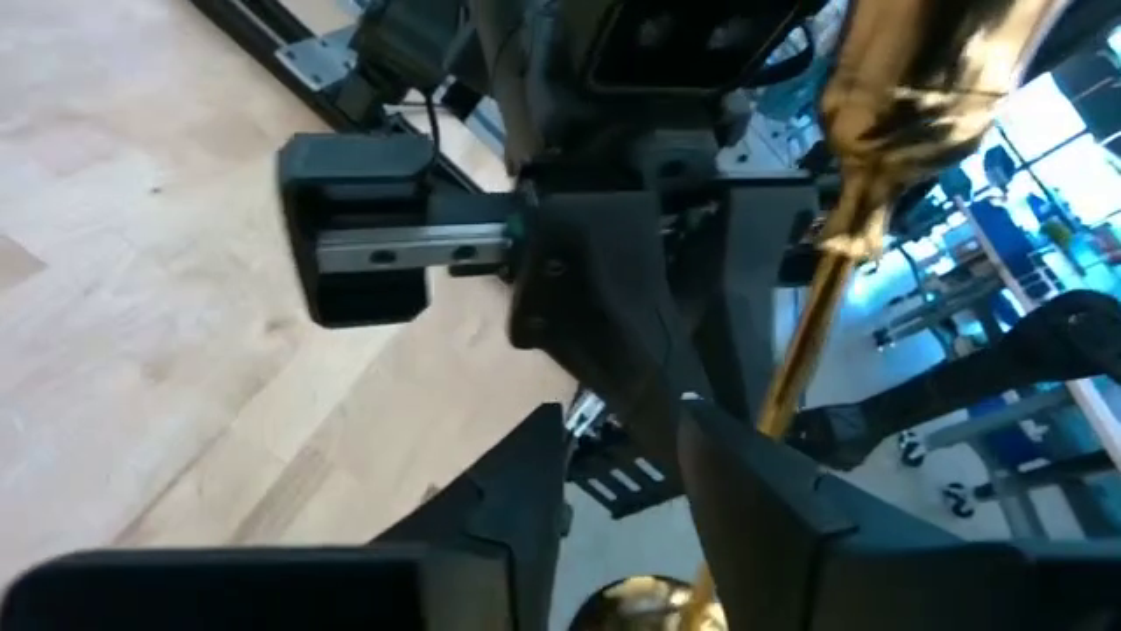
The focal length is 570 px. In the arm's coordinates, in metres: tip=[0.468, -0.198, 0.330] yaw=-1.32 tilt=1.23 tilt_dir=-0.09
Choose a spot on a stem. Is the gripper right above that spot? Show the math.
Stem: pixel (804, 342)
Spot straight below the gripper: below the image
Offset right in the image ≈ 0.010 m
Offset up in the image ≈ 0.004 m
Image right, in the arm's axes = (cos(yaw), sin(yaw)) = (cos(-1.32), sin(-1.32)) = (0.248, -0.969)
Image up, in the arm's axes = (-sin(yaw), cos(yaw)) = (0.969, 0.248)
Move = offset right × image right + offset up × image up = 0.010 × (0.248, -0.969) + 0.004 × (0.969, 0.248) = (0.006, -0.009) m
New position = tip + move = (0.468, -0.198) + (0.006, -0.009) = (0.474, -0.207) m
Distance to move = √(0.006² + (-0.009)²) = 0.011 m
Lined up (within 0.02 m)? 0.011 < 0.02, so yes
